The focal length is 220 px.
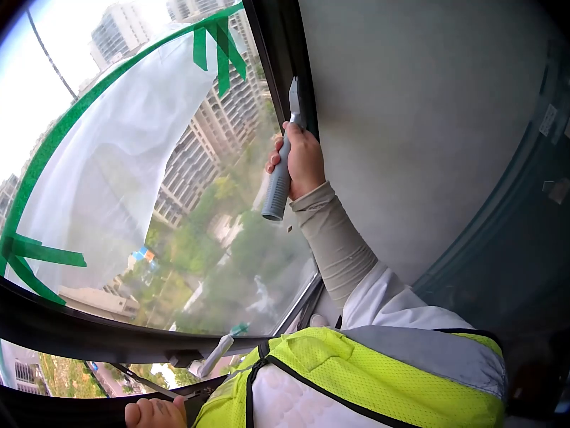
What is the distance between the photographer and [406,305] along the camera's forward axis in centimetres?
23.5

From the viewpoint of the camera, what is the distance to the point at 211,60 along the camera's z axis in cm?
22.7

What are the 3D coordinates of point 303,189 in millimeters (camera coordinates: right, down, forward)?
(23, -31, 278)

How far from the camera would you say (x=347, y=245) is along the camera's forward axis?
0.28 meters

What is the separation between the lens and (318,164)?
283 mm

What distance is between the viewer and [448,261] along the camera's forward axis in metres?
0.42

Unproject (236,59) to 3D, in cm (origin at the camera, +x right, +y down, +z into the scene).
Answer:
(-6.8, -21.9, 25.0)

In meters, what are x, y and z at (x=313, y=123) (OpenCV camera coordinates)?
(0.053, -0.175, 0.395)

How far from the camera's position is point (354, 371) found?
165mm

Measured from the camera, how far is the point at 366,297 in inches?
10.33

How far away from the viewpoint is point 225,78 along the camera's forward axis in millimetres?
253

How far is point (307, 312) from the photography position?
1.19 metres
